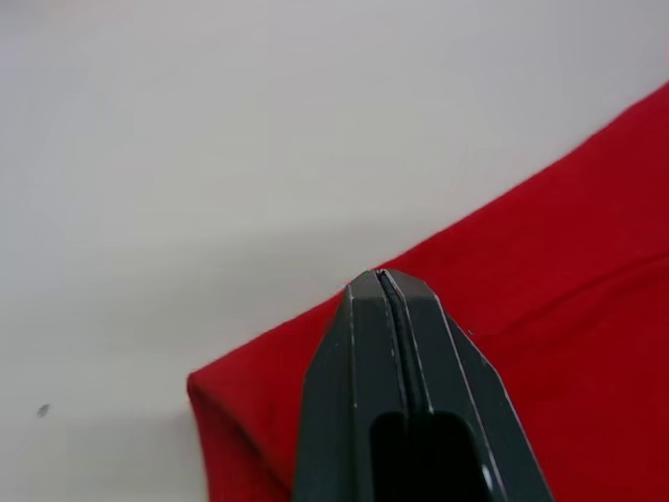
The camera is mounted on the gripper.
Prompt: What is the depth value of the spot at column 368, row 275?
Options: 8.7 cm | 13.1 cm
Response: 8.7 cm

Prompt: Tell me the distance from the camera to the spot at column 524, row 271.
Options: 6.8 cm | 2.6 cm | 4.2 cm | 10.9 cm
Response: 10.9 cm

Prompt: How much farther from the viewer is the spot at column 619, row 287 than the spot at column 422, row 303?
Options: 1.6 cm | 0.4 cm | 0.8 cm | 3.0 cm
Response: 3.0 cm

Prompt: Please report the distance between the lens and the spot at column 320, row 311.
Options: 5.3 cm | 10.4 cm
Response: 10.4 cm

